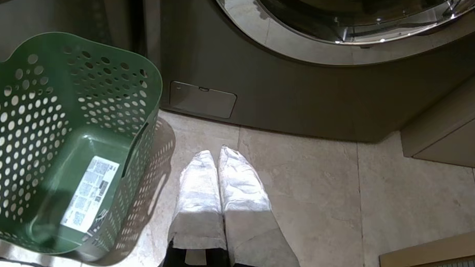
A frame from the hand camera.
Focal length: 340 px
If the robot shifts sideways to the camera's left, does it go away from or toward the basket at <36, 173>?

Toward.

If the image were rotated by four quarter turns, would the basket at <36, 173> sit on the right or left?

Left.

